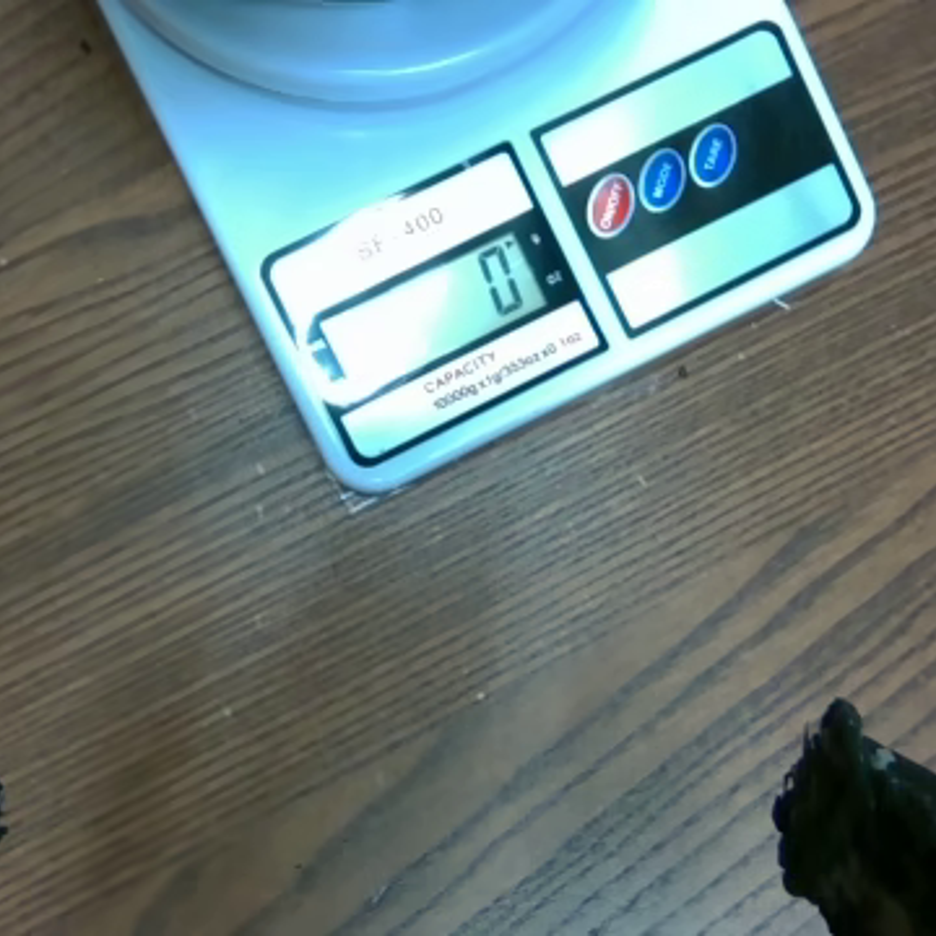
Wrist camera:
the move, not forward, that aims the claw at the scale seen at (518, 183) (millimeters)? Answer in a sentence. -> To center the scale seen at (518, 183) on the tool axis, the gripper moves 27 mm right and 45 mm up.
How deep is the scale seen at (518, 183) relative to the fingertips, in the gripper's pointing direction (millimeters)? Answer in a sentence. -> Only counting the approach direction, the scale seen at (518, 183) is forward of the fingertip plane by 143 mm.
